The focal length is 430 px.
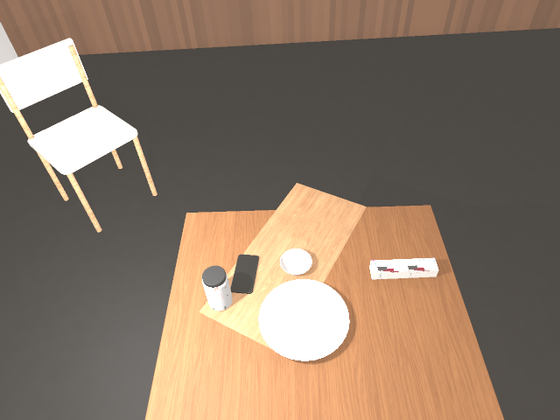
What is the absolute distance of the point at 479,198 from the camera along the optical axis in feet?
8.06

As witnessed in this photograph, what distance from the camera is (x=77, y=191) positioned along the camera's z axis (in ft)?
7.10

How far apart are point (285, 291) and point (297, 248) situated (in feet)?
0.51

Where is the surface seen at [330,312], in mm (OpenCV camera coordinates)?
(143, 293, 1217)

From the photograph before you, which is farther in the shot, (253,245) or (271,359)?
(253,245)

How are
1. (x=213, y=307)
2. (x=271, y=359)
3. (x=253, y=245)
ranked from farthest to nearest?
(x=253, y=245)
(x=213, y=307)
(x=271, y=359)

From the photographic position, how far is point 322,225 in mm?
1454

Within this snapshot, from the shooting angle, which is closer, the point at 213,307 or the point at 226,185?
the point at 213,307

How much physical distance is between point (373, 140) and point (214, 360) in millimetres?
2087

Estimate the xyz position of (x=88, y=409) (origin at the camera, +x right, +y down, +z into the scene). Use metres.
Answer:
(-0.774, 0.809, 1.732)

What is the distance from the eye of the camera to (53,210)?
252.9cm

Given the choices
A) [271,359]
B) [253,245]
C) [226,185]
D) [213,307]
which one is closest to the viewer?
[271,359]

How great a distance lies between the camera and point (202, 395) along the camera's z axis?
107.9cm

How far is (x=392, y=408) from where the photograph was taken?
3.412ft

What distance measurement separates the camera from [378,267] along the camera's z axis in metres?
1.28

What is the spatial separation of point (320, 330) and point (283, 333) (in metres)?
0.10

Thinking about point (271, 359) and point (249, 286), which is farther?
point (249, 286)

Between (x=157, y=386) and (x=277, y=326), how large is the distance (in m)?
0.35

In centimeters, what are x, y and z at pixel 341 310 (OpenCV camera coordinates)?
(17.4, 28.3, 120.9)

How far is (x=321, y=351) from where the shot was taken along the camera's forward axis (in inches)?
44.44

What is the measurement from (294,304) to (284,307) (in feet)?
0.10

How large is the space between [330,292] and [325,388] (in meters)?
0.27

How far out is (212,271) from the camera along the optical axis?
117.4 centimetres
